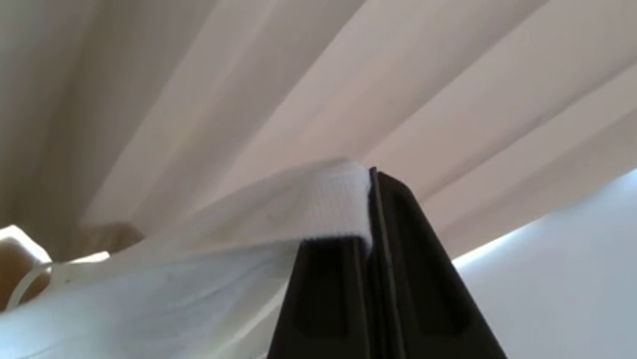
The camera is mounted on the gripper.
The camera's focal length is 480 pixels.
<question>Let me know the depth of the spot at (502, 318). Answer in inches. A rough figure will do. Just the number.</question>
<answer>40</answer>
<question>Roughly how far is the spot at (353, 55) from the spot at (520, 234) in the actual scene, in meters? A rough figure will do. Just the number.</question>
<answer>0.58</answer>
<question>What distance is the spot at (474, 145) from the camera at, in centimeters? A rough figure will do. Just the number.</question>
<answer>85</answer>
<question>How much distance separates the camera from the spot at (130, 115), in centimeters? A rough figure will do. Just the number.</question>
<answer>80</answer>
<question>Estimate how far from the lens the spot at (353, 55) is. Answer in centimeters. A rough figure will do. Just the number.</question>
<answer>69</answer>
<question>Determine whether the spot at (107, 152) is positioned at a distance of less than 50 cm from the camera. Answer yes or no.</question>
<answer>No</answer>
